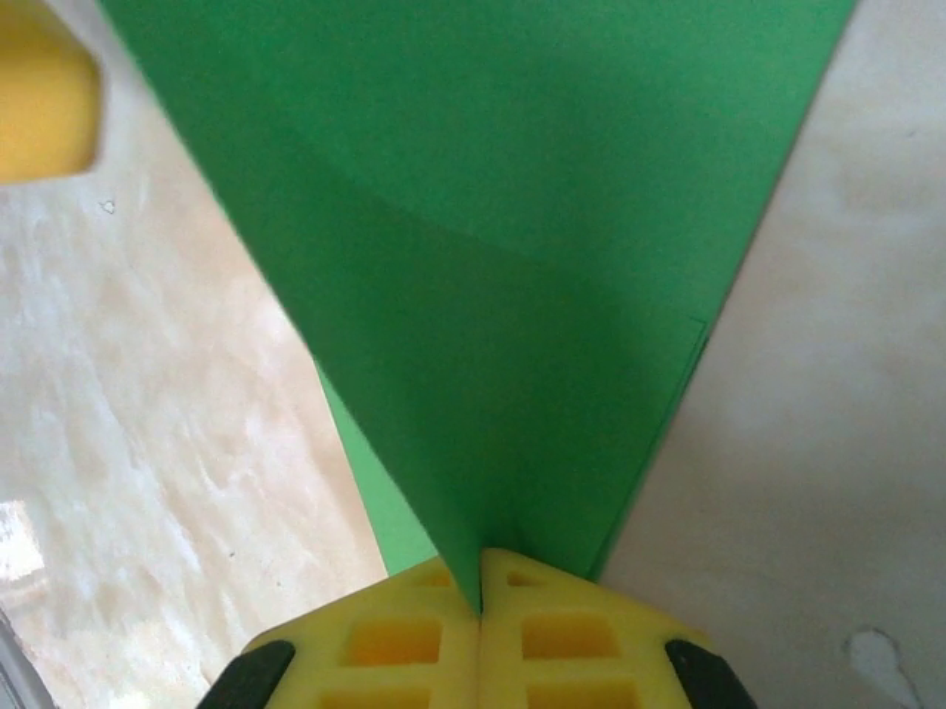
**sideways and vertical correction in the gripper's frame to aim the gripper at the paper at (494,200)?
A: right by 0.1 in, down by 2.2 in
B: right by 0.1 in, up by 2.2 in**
B

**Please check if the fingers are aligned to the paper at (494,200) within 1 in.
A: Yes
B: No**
B

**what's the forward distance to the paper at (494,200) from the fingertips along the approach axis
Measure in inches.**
0.9 in

